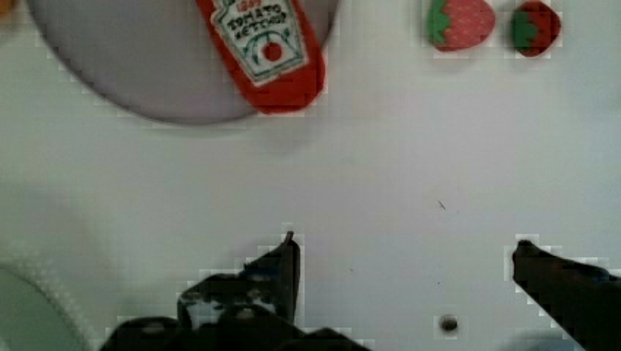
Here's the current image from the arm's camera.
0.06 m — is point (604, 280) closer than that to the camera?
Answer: nope
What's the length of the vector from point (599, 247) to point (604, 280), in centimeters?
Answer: Looks like 27.1 cm.
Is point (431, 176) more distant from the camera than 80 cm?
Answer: nope
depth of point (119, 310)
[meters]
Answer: The depth is 0.354 m.
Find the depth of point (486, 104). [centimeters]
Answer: About 34.5 cm.
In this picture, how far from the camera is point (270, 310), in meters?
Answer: It's roughly 0.105 m from the lens.
